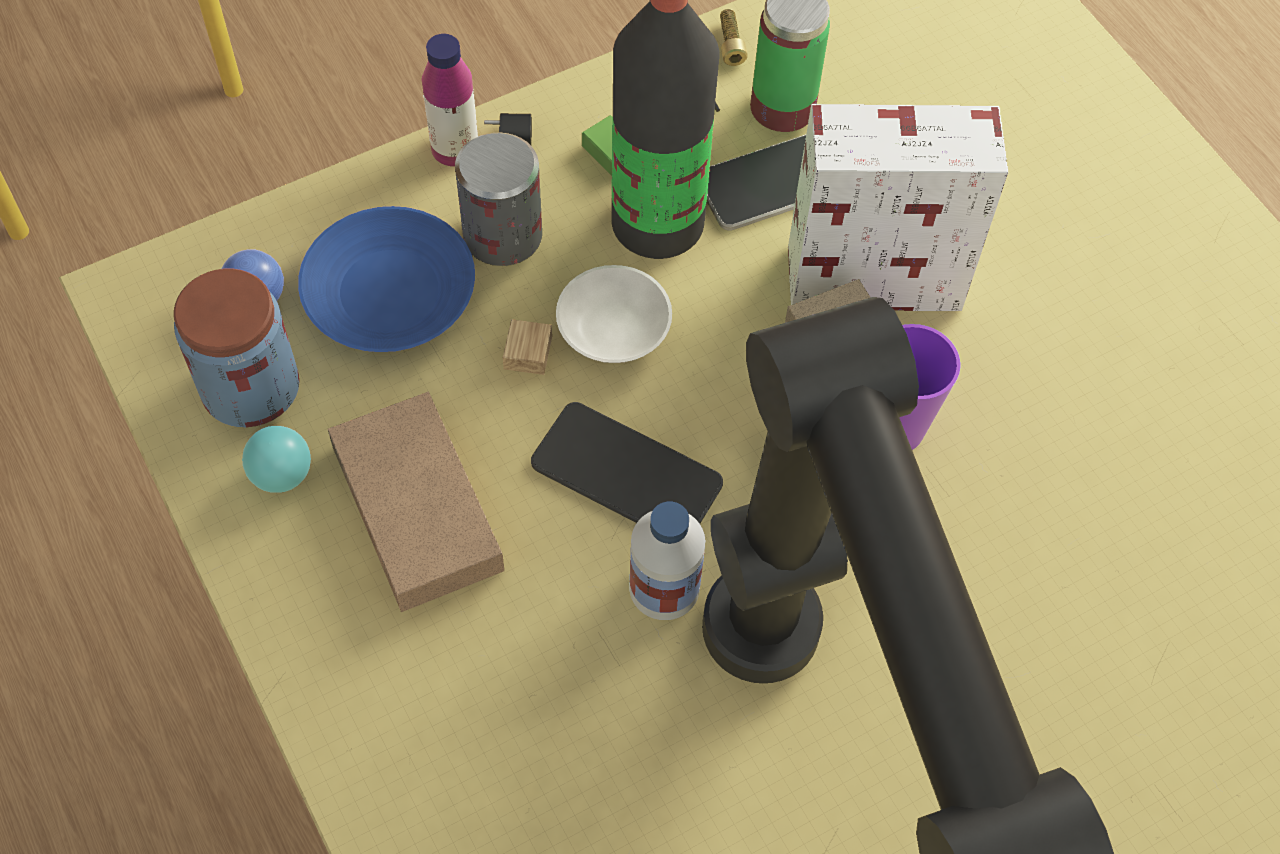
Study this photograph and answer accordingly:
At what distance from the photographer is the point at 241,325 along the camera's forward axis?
138.3cm

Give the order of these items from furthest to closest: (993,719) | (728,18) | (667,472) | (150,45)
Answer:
(150,45)
(728,18)
(667,472)
(993,719)

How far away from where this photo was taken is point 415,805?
52.03 inches

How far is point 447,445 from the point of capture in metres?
1.44

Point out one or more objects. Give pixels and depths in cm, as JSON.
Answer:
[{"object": "plug", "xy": [514, 125], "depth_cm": 162.6}, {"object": "block", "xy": [527, 347], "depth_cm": 150.4}]

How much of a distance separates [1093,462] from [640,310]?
424mm

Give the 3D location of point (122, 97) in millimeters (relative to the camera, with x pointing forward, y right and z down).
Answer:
(2531, -772, -491)

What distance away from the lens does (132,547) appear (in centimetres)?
217.0

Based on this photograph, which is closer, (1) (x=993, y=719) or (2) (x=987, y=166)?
(1) (x=993, y=719)

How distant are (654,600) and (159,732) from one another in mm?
930

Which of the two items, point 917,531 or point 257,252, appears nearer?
point 917,531

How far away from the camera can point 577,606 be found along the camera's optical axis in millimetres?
1407

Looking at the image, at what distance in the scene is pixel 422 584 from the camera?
1.38 meters

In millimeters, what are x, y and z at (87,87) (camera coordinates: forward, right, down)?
(2539, -827, -508)

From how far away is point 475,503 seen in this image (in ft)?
4.63

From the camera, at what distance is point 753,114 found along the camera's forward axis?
5.435ft

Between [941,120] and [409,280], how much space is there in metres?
0.50

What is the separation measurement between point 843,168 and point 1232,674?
52.2 centimetres
